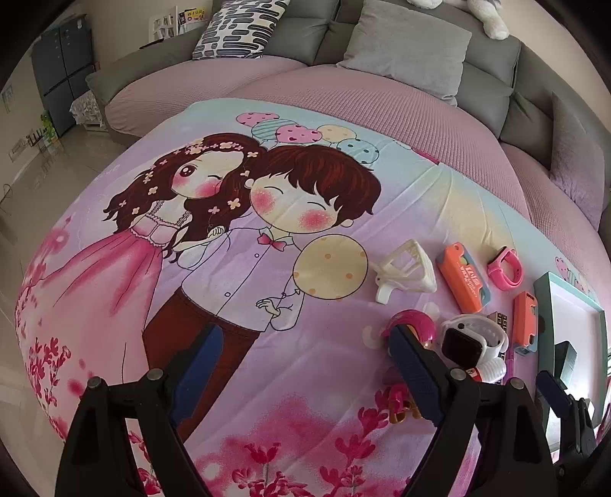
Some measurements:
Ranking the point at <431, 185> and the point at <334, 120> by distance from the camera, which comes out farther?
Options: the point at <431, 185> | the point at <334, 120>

the point at <334, 120>

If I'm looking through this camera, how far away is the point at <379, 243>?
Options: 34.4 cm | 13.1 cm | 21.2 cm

21.2 cm

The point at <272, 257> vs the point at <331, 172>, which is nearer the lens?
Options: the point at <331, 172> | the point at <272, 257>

the point at <272, 257>

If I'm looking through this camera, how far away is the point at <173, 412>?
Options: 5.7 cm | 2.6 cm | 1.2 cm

5.7 cm

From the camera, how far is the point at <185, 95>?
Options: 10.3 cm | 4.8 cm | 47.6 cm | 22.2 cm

47.6 cm

